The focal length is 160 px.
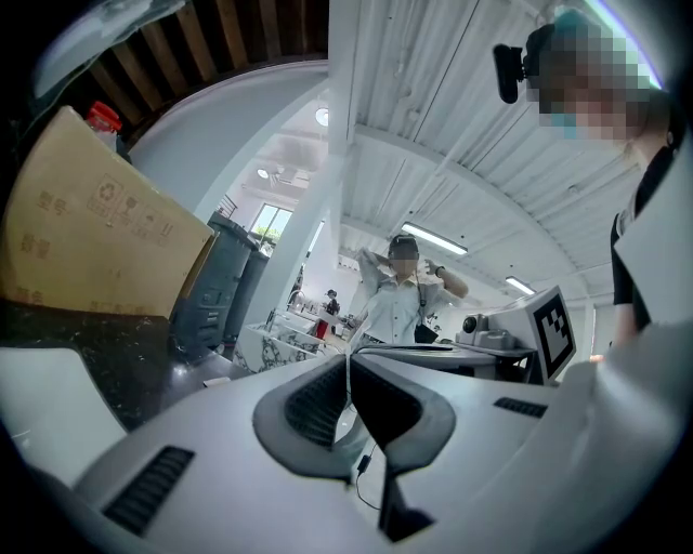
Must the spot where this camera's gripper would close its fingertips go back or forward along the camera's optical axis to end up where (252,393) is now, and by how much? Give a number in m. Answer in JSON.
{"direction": "back", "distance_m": 0.053}

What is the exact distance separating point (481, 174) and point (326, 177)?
173.8 centimetres

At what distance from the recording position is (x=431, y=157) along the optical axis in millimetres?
1329

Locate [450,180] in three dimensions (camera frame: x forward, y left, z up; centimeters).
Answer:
(162.1, -126.0, 116.9)

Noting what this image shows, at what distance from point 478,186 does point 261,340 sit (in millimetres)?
2305

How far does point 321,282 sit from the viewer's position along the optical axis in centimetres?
380.0

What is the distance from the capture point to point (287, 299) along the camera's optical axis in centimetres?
142.0

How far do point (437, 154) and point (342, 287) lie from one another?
3089 millimetres

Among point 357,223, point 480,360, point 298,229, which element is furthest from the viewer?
point 357,223

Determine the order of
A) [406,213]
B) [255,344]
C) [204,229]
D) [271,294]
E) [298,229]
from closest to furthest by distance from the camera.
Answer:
[204,229] → [255,344] → [271,294] → [298,229] → [406,213]

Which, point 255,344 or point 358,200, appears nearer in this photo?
point 255,344

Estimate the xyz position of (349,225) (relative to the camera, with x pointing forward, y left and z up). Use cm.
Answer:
(312.4, -4.4, 99.6)

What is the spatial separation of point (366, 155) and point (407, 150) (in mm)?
615

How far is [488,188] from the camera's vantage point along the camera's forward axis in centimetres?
134.5

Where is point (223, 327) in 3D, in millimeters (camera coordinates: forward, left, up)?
(1049, 942, -391)

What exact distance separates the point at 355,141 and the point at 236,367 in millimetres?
1999

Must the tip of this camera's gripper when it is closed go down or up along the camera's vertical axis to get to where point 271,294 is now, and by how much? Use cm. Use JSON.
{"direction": "down", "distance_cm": 9.8}

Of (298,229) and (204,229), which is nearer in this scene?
(204,229)

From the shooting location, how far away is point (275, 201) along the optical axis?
4993 millimetres

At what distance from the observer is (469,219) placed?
6.709 ft

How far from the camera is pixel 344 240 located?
3.878m

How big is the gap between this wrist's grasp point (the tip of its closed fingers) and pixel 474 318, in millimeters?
116

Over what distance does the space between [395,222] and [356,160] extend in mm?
1342

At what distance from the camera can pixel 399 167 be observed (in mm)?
1754

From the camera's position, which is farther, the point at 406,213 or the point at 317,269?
the point at 317,269

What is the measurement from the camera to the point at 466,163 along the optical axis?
1.337 metres

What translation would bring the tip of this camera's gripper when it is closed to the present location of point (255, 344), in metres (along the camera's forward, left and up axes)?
(0.643, 0.487, -0.304)
